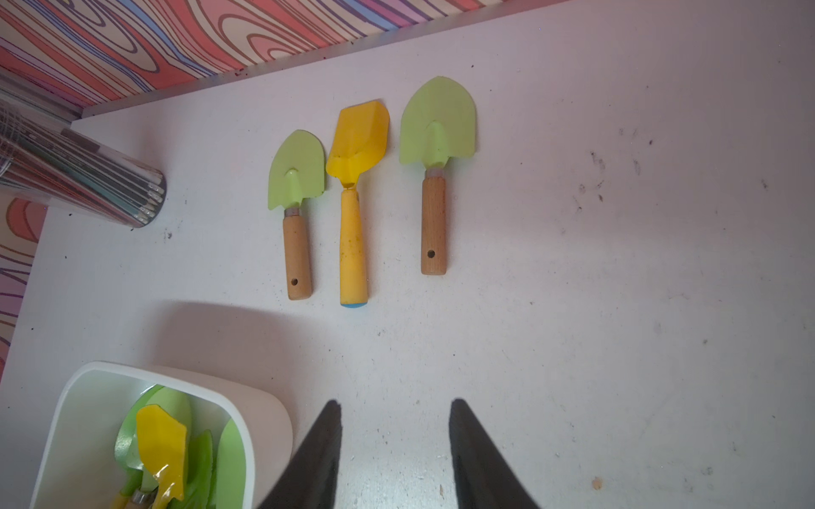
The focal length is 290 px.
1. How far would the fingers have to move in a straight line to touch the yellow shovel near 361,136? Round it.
Approx. 25 centimetres.
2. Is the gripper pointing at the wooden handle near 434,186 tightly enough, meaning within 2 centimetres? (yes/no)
No.
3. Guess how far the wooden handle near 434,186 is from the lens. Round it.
Approx. 25 centimetres.
